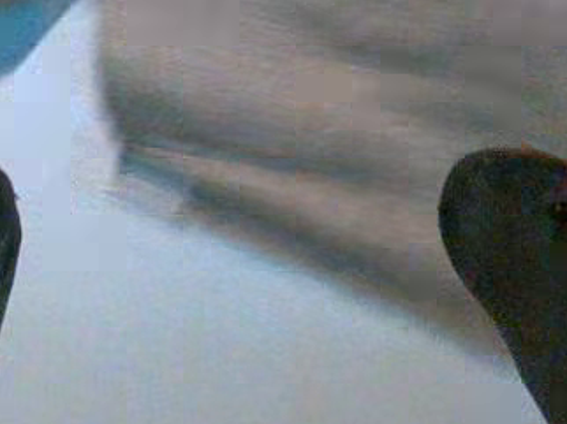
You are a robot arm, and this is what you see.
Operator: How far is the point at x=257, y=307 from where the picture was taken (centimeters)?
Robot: 38.0
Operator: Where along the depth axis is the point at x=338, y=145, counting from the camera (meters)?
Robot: 0.295
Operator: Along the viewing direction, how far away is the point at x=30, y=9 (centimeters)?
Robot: 33.9
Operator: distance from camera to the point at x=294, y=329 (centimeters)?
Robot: 37.8
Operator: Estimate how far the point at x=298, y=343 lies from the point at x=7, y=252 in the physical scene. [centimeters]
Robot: 29.7
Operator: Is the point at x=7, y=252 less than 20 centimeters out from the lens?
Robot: yes
